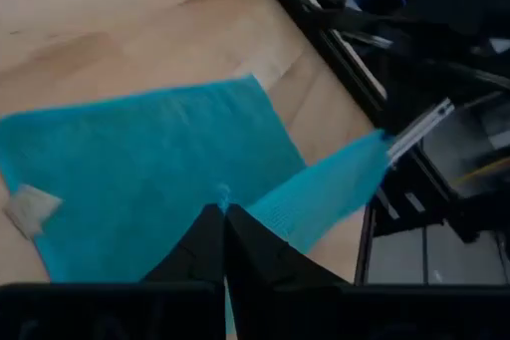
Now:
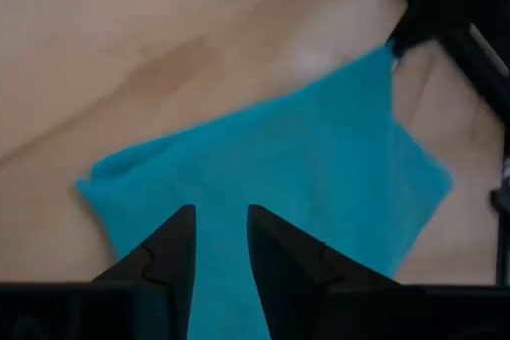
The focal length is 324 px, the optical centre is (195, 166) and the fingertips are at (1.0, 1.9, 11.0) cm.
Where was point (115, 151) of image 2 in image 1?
[18, 112]
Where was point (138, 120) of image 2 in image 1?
[41, 90]
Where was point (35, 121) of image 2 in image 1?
out of view
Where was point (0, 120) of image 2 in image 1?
out of view
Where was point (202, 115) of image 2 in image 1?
[102, 92]
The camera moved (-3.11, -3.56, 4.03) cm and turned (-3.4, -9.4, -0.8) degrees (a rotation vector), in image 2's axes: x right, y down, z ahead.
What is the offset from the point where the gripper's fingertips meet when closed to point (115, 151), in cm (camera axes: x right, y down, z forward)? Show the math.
Same point in image 1: (18, 112)
Lens distortion: small
With the camera's turn undone = (18, 112) rotated by (3.4, 9.4, 0.8) degrees = (81, 95)
Shift in y = 95 - 151 = -56 px
Pixels from centre = 95 - 166 = -71 px
Depth = (focal length × move down - pixels from centre × move ahead) / shift = (324 × (-3.56) - (-71) × 4.03) / (-56) = (-1153.44 - (-286.13)) / (-56) = -867.31 / (-56) = 15.5 cm
Right of the camera = (x - centre x) × depth / focal length = (115 - 195) × 15.5 / 324 = -3.8 cm
Down from the camera = (y - centre y) × depth / focal length = (151 - 166) × 15.5 / 324 = -0.7 cm
From the fingertips = (right, down, depth) - fingertips = (-3.8, -0.7, 15.5) - (1.0, 1.9, 11.0) = (-4.8, -2.6, 4.5) cm
Between the fingers? no
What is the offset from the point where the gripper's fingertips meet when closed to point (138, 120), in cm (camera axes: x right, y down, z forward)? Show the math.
Same point in image 1: (41, 90)
Lens distortion: small
With the camera's turn undone = (41, 90) rotated by (3.4, 9.4, 0.8) degrees = (101, 73)
Shift in y = 73 - 120 = -47 px
Pixels from centre = 73 - 166 = -93 px
Depth = (focal length × move down - pixels from centre × move ahead) / shift = (324 × (-3.56) - (-93) × 4.03) / (-47) = (-1153.44 - (-374.79)) / (-47) = -778.65 / (-47) = 16.6 cm
Right of the camera = (x - centre x) × depth / focal length = (138 - 195) × 16.6 / 324 = -2.9 cm
Down from the camera = (y - centre y) × depth / focal length = (120 - 166) × 16.6 / 324 = -2.4 cm
From the fingertips = (right, down, depth) - fingertips = (-2.9, -2.4, 16.6) - (1.0, 1.9, 11.0) = (-3.9, -4.3, 5.6) cm
Between the fingers? no
